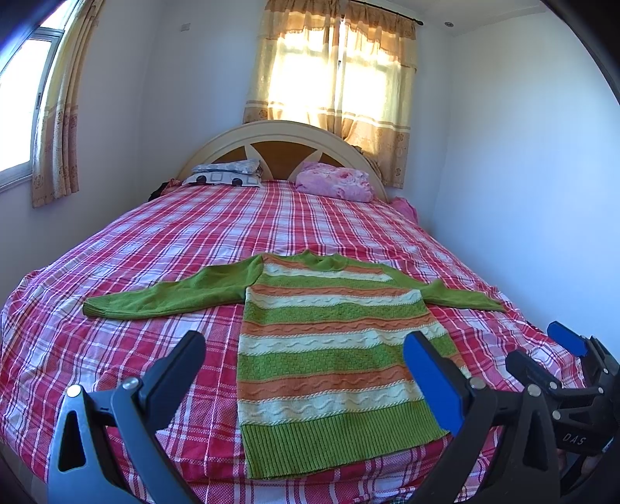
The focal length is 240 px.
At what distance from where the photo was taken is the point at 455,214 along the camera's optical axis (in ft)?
6.203

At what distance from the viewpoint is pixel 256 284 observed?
1.723 ft

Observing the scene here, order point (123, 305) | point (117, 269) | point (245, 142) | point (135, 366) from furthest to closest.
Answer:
point (245, 142), point (117, 269), point (123, 305), point (135, 366)

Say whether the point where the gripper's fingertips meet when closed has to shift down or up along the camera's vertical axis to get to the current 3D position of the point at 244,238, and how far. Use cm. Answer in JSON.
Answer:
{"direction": "up", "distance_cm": 12.4}

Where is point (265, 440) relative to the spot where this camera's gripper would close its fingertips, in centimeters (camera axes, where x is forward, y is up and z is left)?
(10.5, -18.5, 4.7)

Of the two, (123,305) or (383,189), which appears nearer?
(123,305)

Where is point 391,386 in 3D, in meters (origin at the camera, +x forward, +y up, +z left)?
(0.319, -0.190, -0.139)

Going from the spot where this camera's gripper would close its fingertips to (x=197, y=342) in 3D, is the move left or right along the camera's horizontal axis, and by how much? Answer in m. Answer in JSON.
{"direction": "left", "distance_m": 0.049}

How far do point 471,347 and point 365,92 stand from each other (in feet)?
7.120

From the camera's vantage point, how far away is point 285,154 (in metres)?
1.876

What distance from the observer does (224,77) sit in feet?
5.109

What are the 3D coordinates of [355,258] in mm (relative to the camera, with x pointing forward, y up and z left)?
(753, 20, -168)

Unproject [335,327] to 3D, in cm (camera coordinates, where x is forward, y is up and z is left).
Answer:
(42.5, -11.6, -6.0)

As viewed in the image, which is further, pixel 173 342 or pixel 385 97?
pixel 385 97

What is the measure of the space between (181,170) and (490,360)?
2.380 m

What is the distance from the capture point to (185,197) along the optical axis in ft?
4.003

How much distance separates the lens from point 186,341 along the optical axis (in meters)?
0.092

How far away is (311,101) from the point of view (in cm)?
171.0

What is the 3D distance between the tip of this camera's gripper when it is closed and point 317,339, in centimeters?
28.1

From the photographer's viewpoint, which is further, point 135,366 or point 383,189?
point 383,189

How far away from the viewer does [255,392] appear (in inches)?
11.72

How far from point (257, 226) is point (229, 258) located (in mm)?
299

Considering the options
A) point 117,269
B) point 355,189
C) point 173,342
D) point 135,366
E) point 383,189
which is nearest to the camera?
point 135,366

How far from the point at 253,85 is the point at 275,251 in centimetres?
176.1

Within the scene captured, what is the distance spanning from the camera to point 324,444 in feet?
0.780

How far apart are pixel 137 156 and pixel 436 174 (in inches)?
117.94

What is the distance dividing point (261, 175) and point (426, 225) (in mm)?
1752
